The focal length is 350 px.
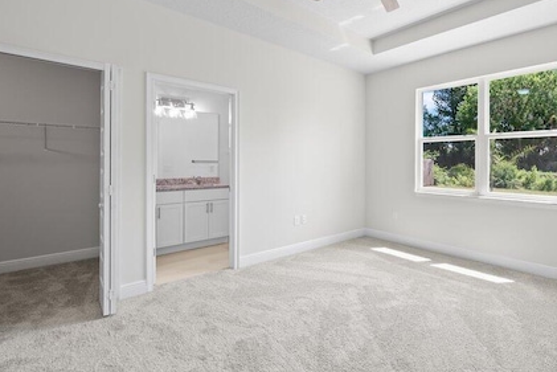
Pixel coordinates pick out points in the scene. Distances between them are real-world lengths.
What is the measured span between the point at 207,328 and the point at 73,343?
2.69 feet

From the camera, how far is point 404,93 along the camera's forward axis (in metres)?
4.68

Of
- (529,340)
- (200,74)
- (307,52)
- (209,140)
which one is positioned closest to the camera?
(529,340)

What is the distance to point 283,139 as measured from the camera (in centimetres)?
443

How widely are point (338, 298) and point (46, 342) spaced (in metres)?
2.06

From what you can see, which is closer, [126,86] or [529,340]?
[529,340]

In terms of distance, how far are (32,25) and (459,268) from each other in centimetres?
446

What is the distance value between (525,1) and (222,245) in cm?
465

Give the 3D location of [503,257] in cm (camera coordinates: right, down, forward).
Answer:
(253, 81, 362)

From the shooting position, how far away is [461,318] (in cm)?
255

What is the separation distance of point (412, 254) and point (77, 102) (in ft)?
14.9

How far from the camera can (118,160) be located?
3.08 metres

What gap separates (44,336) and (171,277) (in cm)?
130

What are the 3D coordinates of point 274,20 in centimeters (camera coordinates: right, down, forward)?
(-2, -169, 350)

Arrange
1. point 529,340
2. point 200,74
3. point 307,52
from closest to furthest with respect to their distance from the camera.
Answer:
point 529,340 → point 200,74 → point 307,52

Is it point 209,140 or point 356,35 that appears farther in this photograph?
point 209,140

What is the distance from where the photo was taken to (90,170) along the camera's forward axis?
4.84m

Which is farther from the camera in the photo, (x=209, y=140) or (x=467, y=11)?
(x=209, y=140)

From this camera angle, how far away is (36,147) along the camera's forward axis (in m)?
4.52

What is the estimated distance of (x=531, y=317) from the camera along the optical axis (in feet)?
8.11

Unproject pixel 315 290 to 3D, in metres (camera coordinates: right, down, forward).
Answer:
(0.37, 0.96, 3.31)

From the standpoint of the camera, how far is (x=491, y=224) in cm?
372

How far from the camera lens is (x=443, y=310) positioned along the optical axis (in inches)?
107
